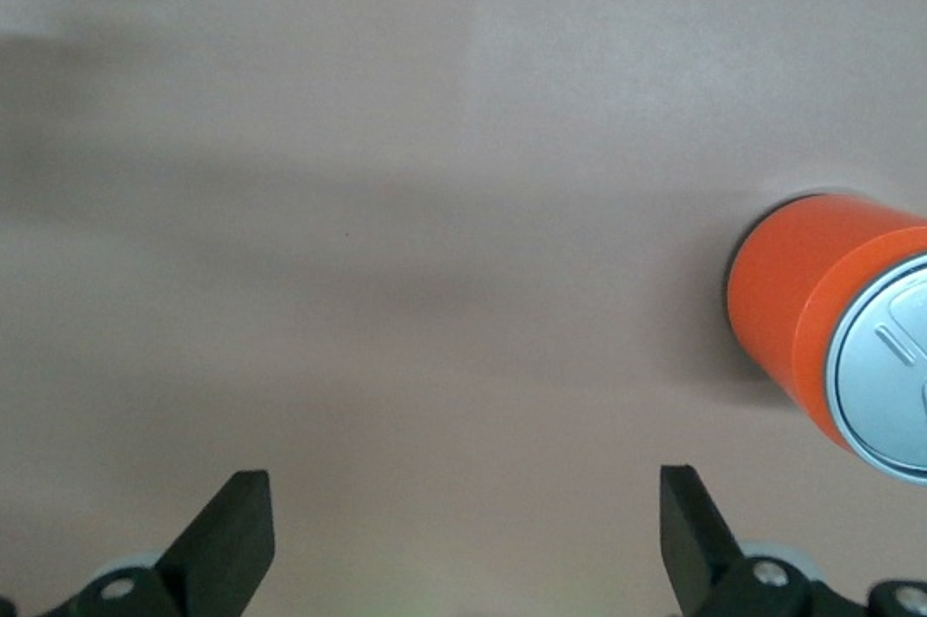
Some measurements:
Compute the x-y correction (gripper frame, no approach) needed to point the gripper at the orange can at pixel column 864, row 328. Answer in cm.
You'd move 24 cm right and 3 cm down.

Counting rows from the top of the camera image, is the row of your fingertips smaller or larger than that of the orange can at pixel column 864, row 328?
The row number is larger for the fingertips.

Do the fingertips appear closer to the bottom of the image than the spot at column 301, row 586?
No.

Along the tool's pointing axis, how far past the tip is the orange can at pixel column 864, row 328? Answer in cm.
I'd say 26 cm.

